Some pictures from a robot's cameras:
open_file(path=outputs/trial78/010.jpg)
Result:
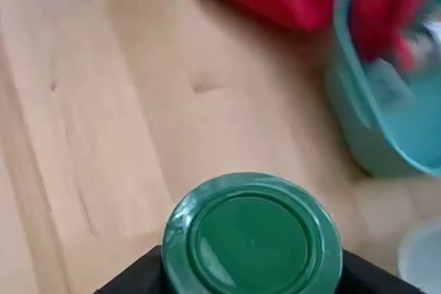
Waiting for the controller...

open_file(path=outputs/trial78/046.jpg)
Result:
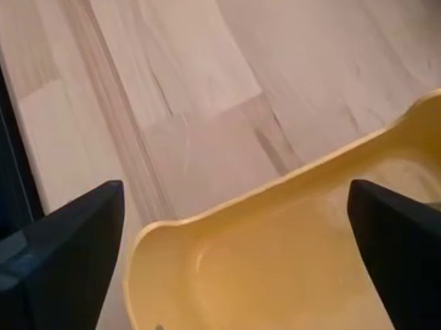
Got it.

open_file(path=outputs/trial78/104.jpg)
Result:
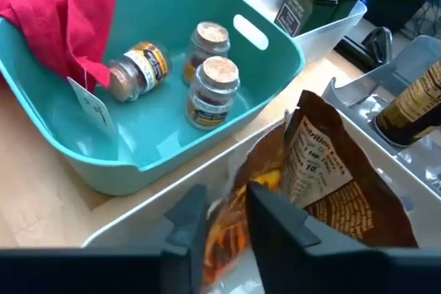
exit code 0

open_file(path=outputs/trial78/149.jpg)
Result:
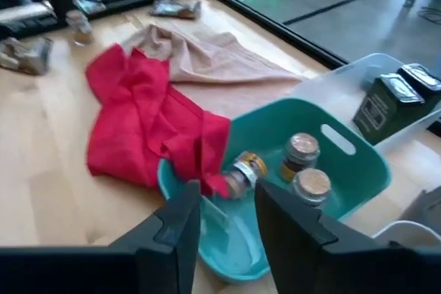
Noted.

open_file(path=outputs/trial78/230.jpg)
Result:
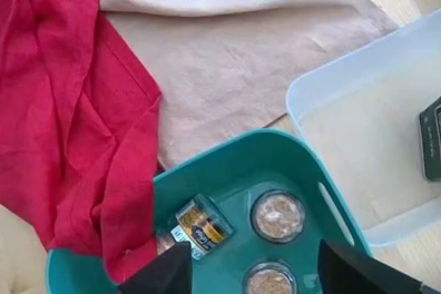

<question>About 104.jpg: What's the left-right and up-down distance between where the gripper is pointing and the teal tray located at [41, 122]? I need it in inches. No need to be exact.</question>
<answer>left: 4 inches, then up: 1 inch</answer>
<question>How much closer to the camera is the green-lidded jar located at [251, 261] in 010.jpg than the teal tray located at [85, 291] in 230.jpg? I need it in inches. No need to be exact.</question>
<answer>8 inches</answer>
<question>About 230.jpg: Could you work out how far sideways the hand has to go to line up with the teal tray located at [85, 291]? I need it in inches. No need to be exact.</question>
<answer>left: 4 inches</answer>
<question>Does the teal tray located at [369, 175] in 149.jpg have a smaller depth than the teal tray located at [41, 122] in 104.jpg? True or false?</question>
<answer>false</answer>
